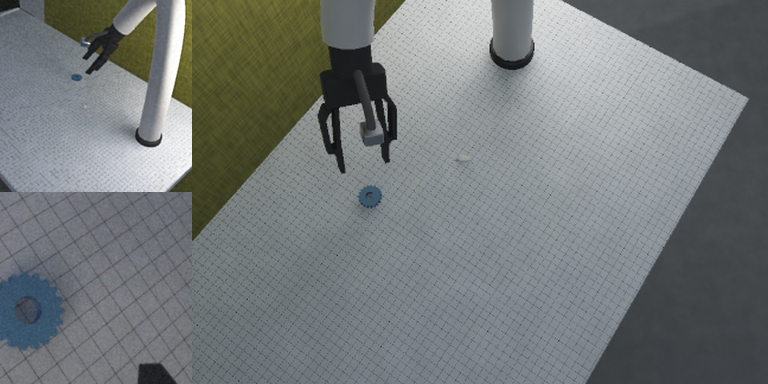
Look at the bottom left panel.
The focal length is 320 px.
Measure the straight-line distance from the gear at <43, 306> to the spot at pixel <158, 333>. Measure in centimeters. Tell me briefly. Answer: Going straight from the gear at <43, 306> to the spot at pixel <158, 333> covers 8.2cm.
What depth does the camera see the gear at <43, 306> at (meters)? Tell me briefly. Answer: Relative to the camera, the gear at <43, 306> sits at a depth of 0.176m.
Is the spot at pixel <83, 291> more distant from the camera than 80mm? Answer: Yes
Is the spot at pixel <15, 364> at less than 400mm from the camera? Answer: Yes
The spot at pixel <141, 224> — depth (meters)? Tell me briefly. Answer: The spot at pixel <141, 224> is at a depth of 0.225m.
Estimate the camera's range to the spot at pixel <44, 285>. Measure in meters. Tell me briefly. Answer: From where the picture was taken, the spot at pixel <44, 285> is about 0.178m away.
